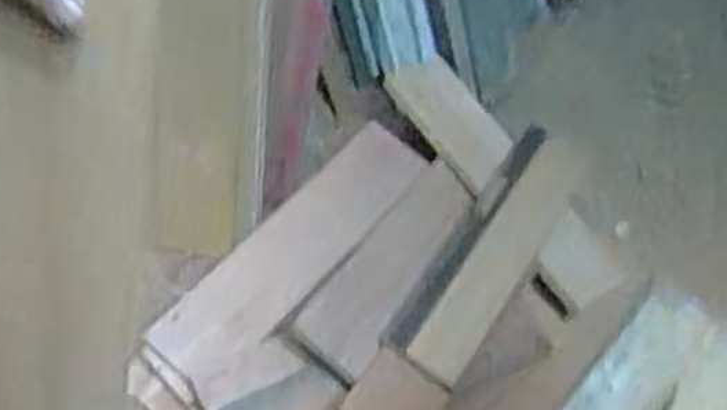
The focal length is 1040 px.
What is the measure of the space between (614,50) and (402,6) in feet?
1.12

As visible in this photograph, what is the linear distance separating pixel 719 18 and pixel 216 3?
78.6 centimetres

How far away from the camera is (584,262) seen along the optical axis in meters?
1.45

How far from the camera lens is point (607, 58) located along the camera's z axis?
1.64 metres

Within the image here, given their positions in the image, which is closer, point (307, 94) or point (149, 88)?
point (149, 88)

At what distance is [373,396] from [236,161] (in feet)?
1.41

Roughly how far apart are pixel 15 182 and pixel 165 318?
12.36 inches

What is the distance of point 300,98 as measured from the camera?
5.603 feet

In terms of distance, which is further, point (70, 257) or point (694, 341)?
point (70, 257)

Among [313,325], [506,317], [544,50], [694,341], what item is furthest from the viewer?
[544,50]

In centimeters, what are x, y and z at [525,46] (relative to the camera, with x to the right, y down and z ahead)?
(25.4, -24.9, 164.2)

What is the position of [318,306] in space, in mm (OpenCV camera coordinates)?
(-58, 132, 1348)

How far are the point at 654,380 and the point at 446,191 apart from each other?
28.85 inches

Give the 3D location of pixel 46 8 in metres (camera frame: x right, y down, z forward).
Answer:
(-0.153, -0.094, 0.506)

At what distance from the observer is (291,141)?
5.649ft

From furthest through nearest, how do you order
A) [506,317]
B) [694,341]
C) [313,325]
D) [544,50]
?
[544,50]
[506,317]
[313,325]
[694,341]

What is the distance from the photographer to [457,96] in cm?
166.2

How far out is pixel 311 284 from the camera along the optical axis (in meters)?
1.42

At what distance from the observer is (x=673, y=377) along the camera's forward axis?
2.439ft

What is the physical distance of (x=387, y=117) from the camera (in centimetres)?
169.1

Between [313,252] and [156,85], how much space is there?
0.33 meters

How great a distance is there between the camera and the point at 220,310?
4.712ft

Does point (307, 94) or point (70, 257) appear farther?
point (307, 94)
